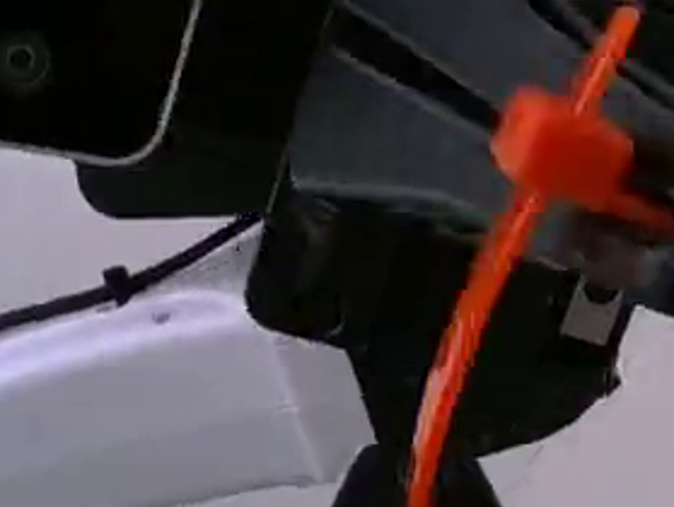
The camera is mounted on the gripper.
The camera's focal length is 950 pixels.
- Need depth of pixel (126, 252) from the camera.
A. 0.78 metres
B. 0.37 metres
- A.
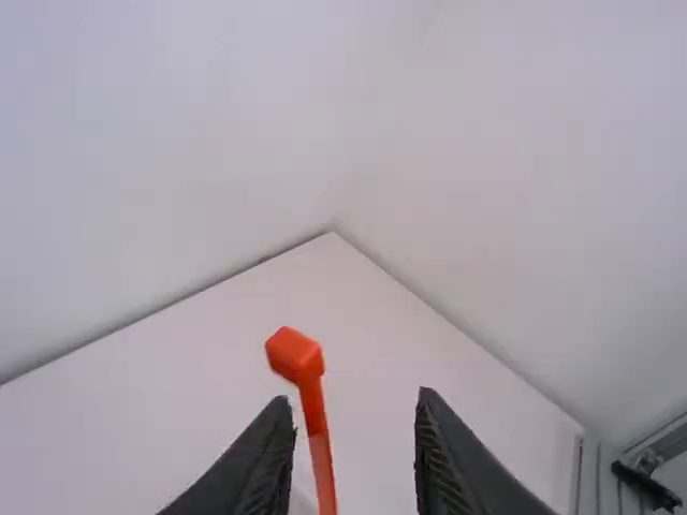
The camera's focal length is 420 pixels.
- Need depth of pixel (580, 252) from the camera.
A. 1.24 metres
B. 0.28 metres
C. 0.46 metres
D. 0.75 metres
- D.
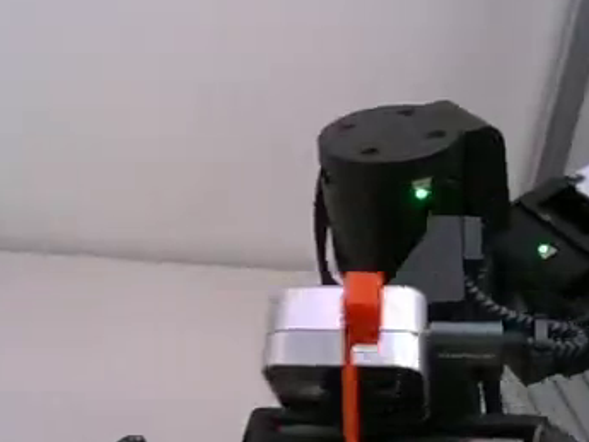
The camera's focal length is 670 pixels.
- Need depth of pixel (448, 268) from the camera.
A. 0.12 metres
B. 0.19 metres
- B.
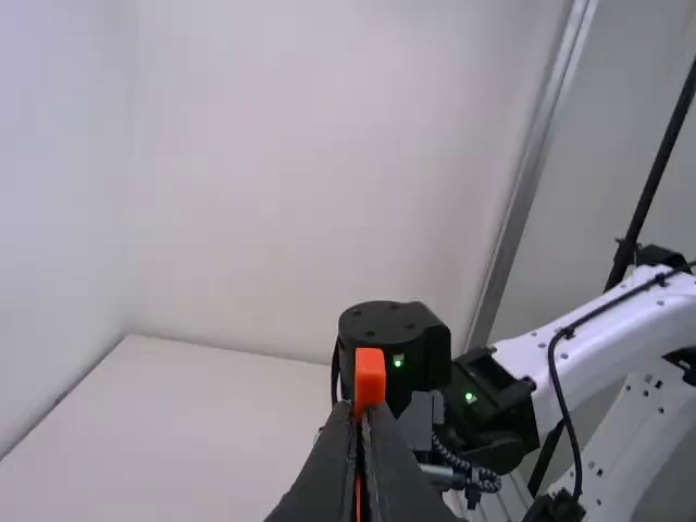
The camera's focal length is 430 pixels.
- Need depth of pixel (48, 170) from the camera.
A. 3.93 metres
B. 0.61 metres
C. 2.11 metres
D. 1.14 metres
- B.
